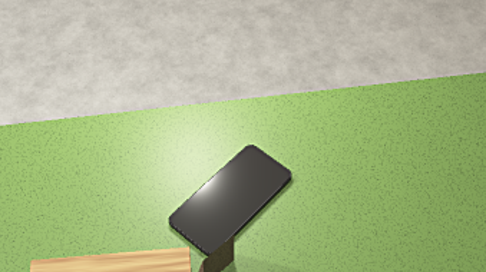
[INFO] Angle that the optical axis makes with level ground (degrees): 53 deg
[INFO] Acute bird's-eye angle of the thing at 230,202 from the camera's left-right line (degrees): 49 deg
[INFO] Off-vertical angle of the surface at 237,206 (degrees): 90 deg
